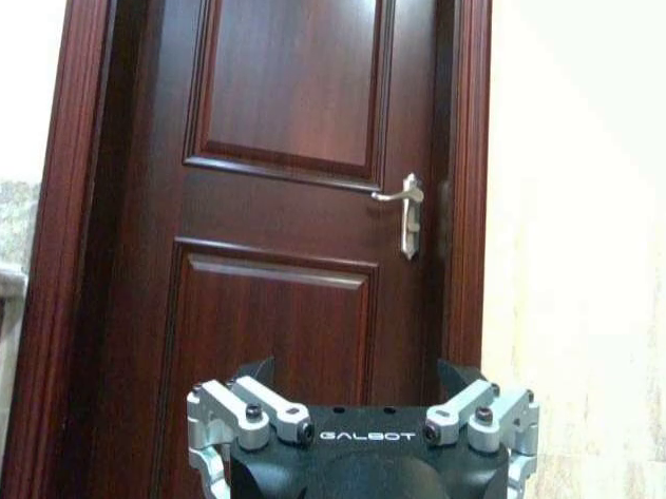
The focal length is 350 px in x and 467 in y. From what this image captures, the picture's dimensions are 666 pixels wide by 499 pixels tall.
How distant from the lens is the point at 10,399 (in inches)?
23.19

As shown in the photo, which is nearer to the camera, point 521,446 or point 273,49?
point 521,446

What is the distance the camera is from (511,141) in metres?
0.733

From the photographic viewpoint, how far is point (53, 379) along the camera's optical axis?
59.2 cm

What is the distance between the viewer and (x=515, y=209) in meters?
0.719

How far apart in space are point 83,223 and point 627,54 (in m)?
1.182

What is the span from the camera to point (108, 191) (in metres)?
0.683

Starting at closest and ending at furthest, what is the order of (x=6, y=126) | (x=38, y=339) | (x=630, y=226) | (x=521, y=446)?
(x=521, y=446) → (x=38, y=339) → (x=6, y=126) → (x=630, y=226)

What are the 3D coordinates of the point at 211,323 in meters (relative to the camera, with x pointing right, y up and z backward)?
(-0.258, -0.118, -0.733)

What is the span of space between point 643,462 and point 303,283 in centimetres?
77.1

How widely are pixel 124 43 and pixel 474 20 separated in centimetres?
74.2

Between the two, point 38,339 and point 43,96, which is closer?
point 38,339

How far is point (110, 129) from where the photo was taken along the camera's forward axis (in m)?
0.679

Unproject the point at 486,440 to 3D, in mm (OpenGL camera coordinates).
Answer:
(56, -52, -122)

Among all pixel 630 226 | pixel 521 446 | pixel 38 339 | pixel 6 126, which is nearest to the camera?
pixel 521 446

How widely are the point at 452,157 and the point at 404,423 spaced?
2.198ft

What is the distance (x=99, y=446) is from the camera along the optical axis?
680 mm

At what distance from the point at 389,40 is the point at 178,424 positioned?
809 mm

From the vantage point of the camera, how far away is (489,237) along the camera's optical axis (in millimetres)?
707

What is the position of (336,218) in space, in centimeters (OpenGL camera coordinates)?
(0.8, 5.2, -77.6)

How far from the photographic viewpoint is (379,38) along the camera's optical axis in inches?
32.86

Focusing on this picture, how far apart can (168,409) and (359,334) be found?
41.7 centimetres

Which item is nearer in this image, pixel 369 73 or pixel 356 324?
pixel 356 324
